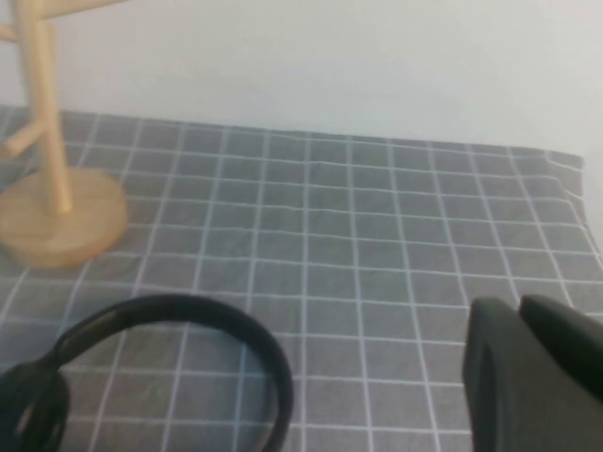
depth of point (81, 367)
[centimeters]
Approximately 46 centimeters
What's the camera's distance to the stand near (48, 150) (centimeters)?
Approximately 50 centimeters
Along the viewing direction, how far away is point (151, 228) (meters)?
Approximately 0.58 meters
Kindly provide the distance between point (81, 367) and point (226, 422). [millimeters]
Approximately 126 millimeters
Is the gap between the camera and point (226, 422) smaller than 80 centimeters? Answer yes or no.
Yes
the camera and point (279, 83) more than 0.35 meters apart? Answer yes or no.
Yes
